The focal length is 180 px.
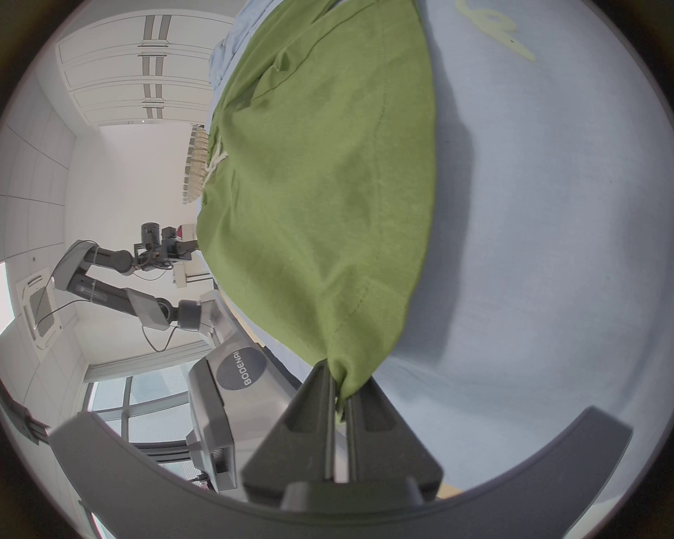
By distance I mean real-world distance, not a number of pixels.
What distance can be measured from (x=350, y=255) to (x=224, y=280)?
0.17 meters

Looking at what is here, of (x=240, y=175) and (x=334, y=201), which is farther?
(x=240, y=175)

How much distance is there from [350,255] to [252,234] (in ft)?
0.38

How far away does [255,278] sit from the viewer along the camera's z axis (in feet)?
0.48

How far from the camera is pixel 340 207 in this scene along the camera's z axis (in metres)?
0.09

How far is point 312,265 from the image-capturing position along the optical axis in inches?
4.31

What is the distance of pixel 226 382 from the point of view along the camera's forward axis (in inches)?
8.00

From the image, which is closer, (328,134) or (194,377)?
(328,134)

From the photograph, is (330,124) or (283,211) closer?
(330,124)

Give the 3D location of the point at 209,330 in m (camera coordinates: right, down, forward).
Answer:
(-0.330, 0.156, 0.398)

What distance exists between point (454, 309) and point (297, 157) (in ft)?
0.40

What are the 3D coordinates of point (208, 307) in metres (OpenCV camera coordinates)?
(-0.342, 0.102, 0.417)

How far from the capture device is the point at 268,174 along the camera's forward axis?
0.12m

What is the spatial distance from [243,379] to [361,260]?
24.0cm

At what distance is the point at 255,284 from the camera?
0.14 metres

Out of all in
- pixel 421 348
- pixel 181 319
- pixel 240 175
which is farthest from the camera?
pixel 181 319

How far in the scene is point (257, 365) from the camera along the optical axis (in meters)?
0.23

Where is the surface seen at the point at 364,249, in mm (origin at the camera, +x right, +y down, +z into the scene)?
(13, -10, 86)

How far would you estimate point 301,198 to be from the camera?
0.348 feet

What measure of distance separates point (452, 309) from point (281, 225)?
0.12 meters

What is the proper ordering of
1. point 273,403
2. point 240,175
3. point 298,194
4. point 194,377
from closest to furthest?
point 298,194 → point 240,175 → point 273,403 → point 194,377

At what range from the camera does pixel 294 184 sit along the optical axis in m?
0.11

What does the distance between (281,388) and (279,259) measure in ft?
0.59
